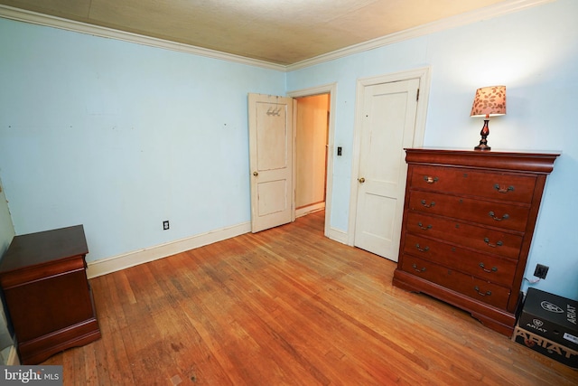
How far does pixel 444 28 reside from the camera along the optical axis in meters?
2.22

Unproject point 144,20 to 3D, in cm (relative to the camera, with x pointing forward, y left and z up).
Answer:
(222, 132, 157)

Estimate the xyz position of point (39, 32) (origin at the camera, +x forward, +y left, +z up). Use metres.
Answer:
(2.09, 2.14, 1.37)

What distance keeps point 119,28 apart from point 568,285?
4.48 metres

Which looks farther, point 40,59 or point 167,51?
point 167,51

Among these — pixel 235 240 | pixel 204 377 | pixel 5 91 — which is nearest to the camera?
pixel 204 377

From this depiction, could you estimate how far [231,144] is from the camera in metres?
3.42

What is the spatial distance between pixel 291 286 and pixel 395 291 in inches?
39.9

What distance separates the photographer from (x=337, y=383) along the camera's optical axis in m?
1.49

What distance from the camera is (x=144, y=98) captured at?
8.75 ft

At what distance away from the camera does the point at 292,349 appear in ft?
5.69

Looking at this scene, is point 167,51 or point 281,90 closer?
point 167,51

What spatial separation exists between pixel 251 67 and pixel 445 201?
2.95 m

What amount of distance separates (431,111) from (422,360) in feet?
7.02

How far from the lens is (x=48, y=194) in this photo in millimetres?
2283

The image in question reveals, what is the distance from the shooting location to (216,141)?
3.26 m

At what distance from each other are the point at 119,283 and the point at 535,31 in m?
4.23

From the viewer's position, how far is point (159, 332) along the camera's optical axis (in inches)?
74.4

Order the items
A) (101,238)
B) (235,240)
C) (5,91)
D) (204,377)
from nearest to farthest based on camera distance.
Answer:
1. (204,377)
2. (5,91)
3. (101,238)
4. (235,240)

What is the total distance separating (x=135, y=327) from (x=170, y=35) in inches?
110

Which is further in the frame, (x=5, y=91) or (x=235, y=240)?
(x=235, y=240)

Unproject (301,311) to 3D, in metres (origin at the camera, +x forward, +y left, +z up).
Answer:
(2.11, -0.11, -1.02)

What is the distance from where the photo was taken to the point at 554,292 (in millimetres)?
1945
